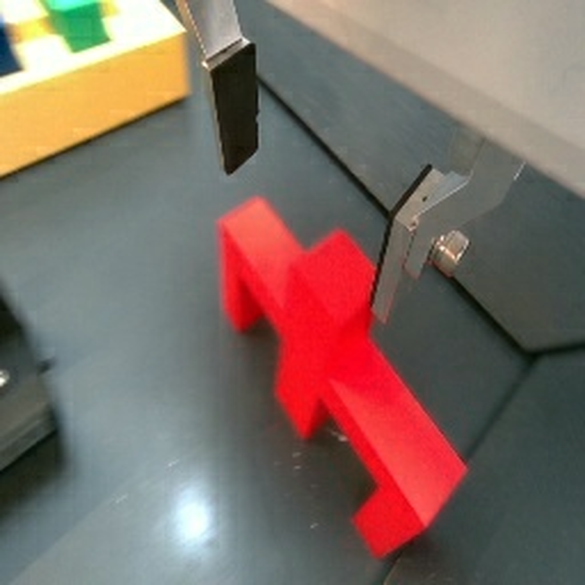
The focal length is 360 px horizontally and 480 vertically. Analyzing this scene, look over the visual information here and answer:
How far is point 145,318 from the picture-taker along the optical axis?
0.827 ft

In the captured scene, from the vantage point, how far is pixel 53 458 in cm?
20.4

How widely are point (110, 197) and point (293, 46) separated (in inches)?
8.54

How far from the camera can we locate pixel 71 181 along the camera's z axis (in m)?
0.307

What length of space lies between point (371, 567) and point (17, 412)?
0.215 meters

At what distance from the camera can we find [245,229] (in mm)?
208

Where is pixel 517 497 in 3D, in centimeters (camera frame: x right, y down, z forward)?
(12.4, 8.2, 18.9)

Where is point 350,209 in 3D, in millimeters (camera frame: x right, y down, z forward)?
(59, -57, 323)

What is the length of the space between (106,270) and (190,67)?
228 millimetres

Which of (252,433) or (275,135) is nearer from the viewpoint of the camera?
(252,433)

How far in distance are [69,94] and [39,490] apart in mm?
237

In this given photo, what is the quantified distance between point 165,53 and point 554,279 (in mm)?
357

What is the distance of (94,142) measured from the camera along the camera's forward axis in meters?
0.332

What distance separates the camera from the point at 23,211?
0.286 meters

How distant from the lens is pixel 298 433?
0.739 feet

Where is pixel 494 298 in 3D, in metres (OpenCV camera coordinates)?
(0.160, 0.003, 0.271)

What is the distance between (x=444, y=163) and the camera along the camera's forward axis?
0.291m

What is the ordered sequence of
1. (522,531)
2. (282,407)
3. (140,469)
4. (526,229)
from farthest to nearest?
(526,229), (282,407), (140,469), (522,531)

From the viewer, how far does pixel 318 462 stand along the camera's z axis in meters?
0.218

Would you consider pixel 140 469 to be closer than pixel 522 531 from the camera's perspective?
No

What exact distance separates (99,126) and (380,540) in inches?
13.43

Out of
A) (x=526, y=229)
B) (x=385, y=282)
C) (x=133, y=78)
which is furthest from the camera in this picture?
(x=133, y=78)

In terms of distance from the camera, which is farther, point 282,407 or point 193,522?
point 282,407
